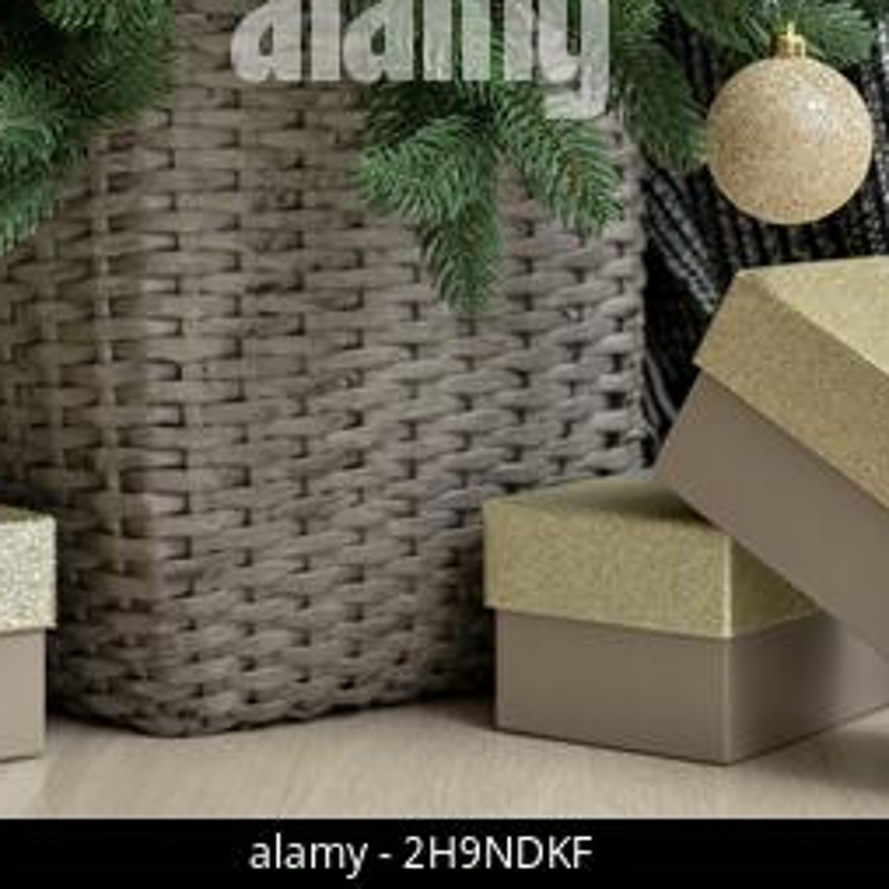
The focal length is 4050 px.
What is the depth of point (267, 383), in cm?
201.1
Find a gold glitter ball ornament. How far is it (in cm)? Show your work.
Location: (789, 138)
Opposite edges: (785, 33), (792, 225)
Size in pixels = sqrt((792 - 785)^2 + (225 - 33)^2) = 192 px
Real size: about 9.2 cm
Depth = focal length * real size / size in pixels = 4050 * 9.2 / 192 = 194.1 cm
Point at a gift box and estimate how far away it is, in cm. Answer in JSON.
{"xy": [659, 631], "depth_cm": 196.4}
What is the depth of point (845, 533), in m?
1.91
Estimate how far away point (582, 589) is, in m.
1.99
